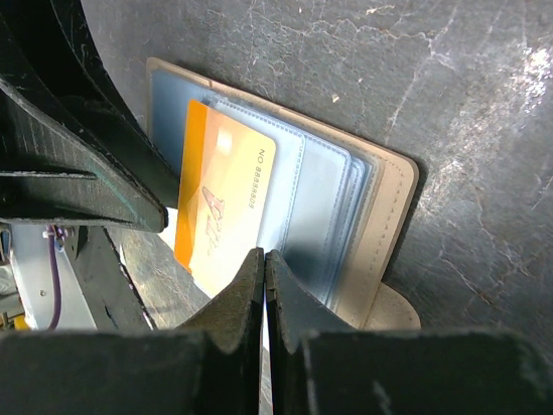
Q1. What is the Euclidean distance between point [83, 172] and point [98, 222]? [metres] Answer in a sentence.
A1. In the real scene, point [83, 172] and point [98, 222] are separated by 0.024 m, point to point.

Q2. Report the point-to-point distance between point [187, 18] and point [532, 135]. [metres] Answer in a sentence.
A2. The vector from point [187, 18] to point [532, 135] has a length of 0.159 m.

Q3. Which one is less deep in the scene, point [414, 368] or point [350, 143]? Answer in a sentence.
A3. In the comparison between point [414, 368] and point [350, 143], the closer to the camera is point [414, 368].

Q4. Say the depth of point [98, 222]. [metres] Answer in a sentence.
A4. Point [98, 222] is at a depth of 0.178 m.

